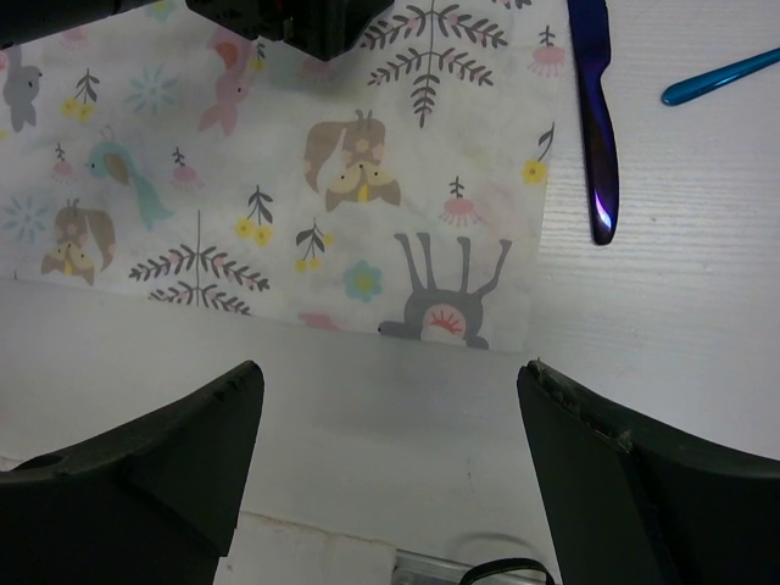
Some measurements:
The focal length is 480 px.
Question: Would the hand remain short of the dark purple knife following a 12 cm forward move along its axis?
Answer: yes

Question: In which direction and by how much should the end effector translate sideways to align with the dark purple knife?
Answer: 11.1 cm to the right

